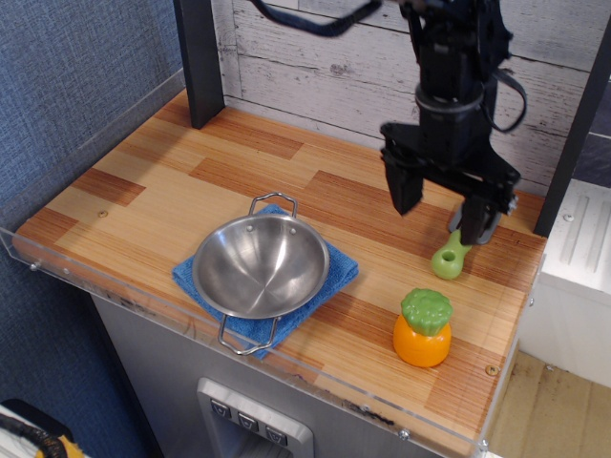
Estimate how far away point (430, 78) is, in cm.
33.6
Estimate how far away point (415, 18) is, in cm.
32.2
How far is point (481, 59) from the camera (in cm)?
31.2
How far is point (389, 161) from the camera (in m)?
0.404
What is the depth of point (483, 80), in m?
0.328
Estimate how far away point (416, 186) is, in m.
0.432
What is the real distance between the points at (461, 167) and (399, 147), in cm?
5.4
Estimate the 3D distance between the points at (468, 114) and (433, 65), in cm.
4.0
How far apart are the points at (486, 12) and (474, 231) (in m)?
0.146
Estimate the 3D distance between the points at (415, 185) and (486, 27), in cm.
14.9
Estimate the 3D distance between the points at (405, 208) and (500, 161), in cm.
8.8
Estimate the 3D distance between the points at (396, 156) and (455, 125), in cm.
6.4
